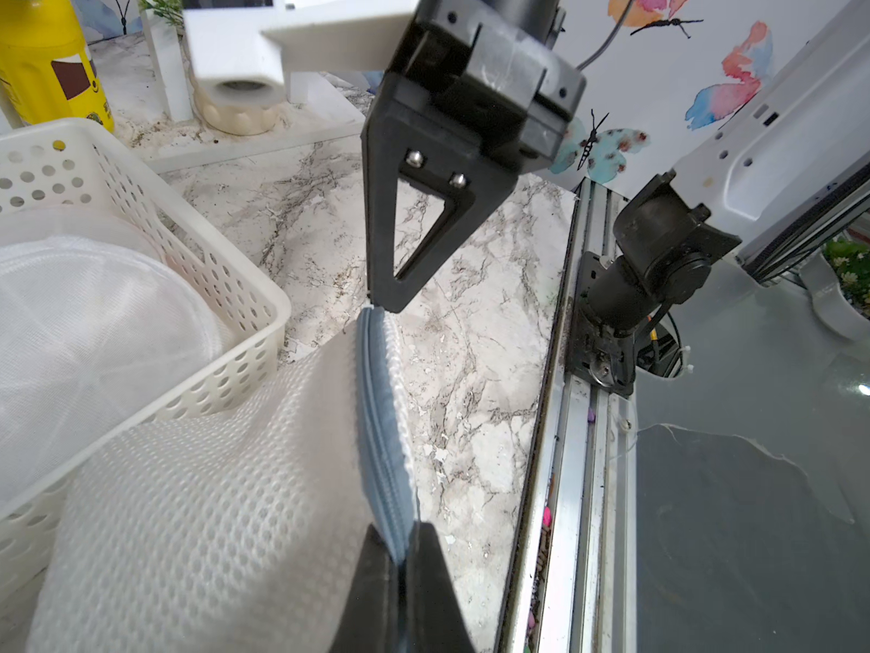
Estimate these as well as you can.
Taking the gripper as zero, is the yellow bottle seen at x=30, y=35's sideways error toward the camera's right or left?
(1) left (2) right
1

If horizontal pixel positions are counted from the image's right edge, is the yellow bottle seen at x=30, y=35's value larger or smaller than the gripper's?
(1) smaller (2) larger
2

